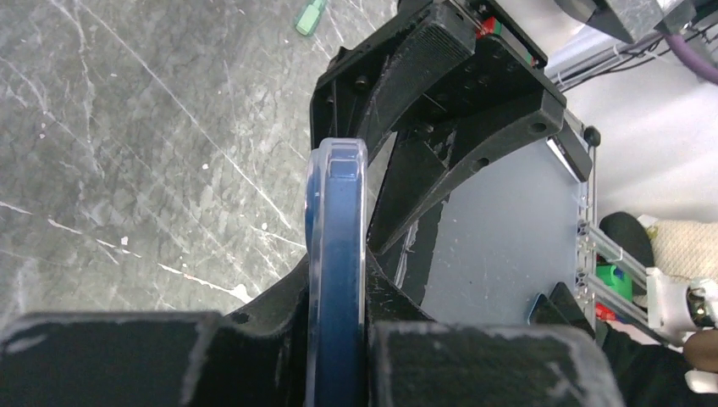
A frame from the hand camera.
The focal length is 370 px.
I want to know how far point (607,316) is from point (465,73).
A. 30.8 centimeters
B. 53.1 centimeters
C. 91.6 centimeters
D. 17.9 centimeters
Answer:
C
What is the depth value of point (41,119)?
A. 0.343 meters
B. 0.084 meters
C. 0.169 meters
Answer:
A
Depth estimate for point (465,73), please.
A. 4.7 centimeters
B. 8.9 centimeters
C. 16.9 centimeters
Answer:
C
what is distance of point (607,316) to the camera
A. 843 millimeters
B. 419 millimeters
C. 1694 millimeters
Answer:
A
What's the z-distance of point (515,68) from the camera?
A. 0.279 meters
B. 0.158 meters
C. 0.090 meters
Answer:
B
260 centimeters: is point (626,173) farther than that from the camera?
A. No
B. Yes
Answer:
A
